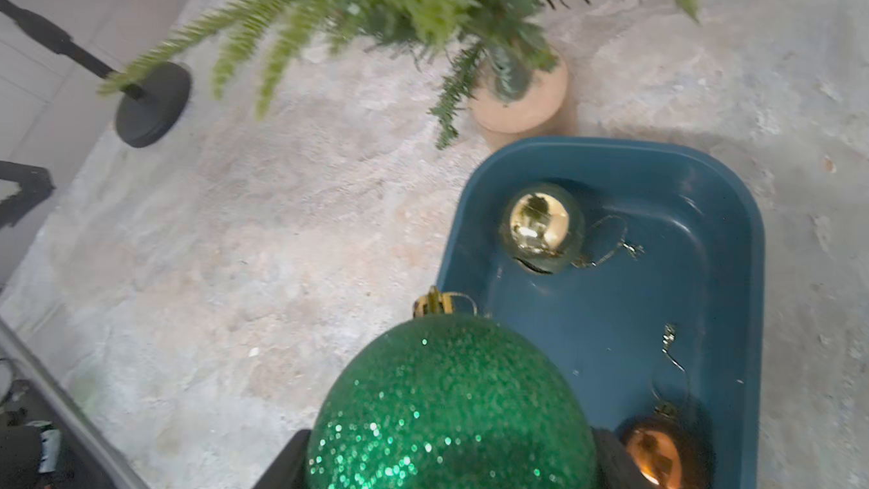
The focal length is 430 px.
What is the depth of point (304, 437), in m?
0.090
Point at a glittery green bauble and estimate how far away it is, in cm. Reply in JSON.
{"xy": [450, 447], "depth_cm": 7.6}
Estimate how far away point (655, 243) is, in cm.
29.4
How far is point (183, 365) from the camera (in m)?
0.408
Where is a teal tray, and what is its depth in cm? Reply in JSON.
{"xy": [592, 316], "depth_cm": 29.3}
